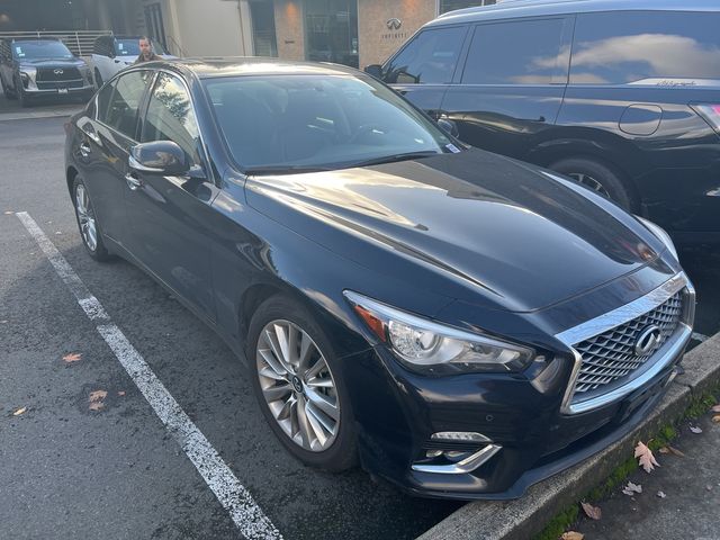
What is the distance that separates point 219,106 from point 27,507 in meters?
2.15

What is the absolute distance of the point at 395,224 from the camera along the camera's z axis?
2.52m

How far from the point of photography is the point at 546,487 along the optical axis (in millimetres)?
2291

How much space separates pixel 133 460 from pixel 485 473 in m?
1.63

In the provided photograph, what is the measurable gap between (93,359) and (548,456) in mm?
2732

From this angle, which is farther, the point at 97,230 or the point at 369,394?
the point at 97,230

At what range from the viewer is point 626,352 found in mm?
2201

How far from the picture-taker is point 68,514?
2436 mm

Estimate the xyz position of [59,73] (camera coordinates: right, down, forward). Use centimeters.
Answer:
(-820, -535, 1616)

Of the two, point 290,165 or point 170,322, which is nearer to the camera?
point 290,165

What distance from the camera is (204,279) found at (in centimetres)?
313

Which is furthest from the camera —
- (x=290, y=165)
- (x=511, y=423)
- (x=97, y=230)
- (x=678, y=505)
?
(x=97, y=230)

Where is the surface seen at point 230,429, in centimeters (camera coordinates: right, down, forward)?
(-65, 80, 297)

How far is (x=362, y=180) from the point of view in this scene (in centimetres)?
299

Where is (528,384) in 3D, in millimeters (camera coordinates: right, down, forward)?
(560, 380, 1977)

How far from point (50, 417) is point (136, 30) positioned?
3132 centimetres

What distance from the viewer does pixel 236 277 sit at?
2.80 meters

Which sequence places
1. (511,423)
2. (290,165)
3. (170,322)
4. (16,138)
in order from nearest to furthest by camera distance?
(511,423) → (290,165) → (170,322) → (16,138)

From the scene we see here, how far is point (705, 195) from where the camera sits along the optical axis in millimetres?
3988

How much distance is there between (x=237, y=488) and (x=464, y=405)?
1164 millimetres

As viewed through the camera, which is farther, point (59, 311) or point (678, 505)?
point (59, 311)

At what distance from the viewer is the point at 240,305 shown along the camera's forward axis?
112 inches

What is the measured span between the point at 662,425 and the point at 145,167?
2888 millimetres
